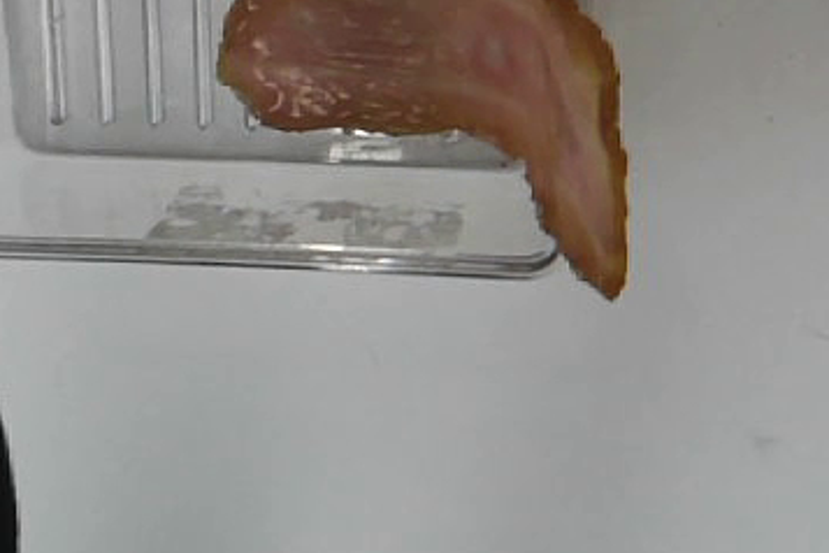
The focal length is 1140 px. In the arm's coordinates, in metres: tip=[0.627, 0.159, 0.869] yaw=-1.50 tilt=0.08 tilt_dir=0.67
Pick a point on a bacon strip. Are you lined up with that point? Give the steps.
Bacon strip: at (433, 66)
Spot straight below the gripper: (489, 141)
Offset right in the picture ~ -0.013 m
Offset up in the picture ~ 0.014 m
Picture right, in the arm's axes = (cos(yaw), sin(yaw)) = (cos(-1.50), sin(-1.50)) = (0.071, -0.997)
Picture up, in the arm's axes = (-sin(yaw), cos(yaw)) = (0.997, 0.071)
Move = offset right * picture right + offset up * picture up = -0.013 * (0.071, -0.997) + 0.014 * (0.997, 0.071) = (0.013, 0.014) m
Goal = tip + move = (0.627, 0.159) + (0.013, 0.014) = (0.640, 0.173) m
Length of the move = sqrt(0.013**2 + 0.014**2) = 0.019 m
Lined up (within 0.02 m)? 0.019 < 0.02, so yes
